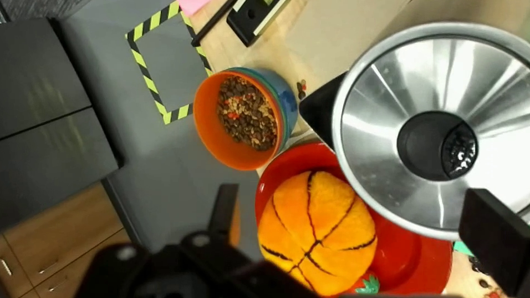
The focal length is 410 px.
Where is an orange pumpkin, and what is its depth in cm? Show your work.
Location: (317, 237)
Edge pixels: (271, 197), (370, 264)
Size in the image = sqrt((370 - 271)**2 + (264 - 197)**2) = 120 px
True size ~ 13.4 cm
Distance = focal length * true size / size in the image = 410 * 13.4 / 120 = 45.8 cm
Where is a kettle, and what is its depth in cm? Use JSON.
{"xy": [467, 107], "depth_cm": 19.0}
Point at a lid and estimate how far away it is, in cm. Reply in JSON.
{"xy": [447, 122], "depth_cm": 19.4}
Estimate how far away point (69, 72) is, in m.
2.139
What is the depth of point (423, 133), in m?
0.202
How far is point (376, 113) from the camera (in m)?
0.215
